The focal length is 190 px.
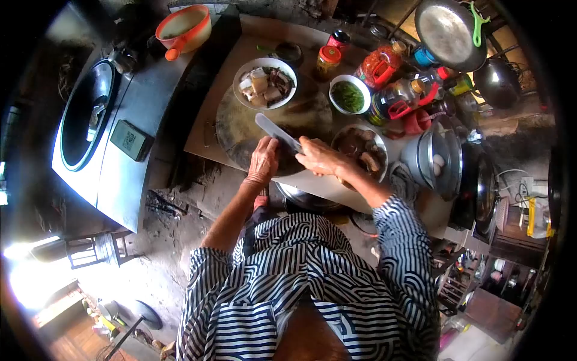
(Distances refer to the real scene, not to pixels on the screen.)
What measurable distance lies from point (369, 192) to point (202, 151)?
0.47 metres

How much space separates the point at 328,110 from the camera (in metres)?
0.49

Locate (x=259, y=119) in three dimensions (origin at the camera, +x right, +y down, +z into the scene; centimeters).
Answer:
(-5.3, -16.2, 42.9)

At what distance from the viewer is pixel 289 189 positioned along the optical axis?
35.47 inches

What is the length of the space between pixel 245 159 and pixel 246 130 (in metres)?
0.08

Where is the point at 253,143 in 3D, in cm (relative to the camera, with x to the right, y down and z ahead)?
(-7.5, -11.5, 48.4)

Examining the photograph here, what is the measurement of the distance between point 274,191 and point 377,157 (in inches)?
31.50

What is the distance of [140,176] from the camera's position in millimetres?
401

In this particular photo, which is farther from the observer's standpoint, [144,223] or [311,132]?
[144,223]

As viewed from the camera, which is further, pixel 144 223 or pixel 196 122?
pixel 144 223

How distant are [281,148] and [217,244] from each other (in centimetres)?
28.8

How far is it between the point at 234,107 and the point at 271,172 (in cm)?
22.3

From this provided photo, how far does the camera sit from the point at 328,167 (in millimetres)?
334

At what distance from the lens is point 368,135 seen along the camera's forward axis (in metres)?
0.52

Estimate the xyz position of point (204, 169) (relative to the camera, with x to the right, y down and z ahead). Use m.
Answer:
(-0.503, -0.108, 1.130)

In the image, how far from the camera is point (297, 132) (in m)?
0.50

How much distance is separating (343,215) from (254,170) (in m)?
0.78

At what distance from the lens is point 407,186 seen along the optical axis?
0.51m

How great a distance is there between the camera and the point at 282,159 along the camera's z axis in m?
0.48

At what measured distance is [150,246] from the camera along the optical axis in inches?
47.48
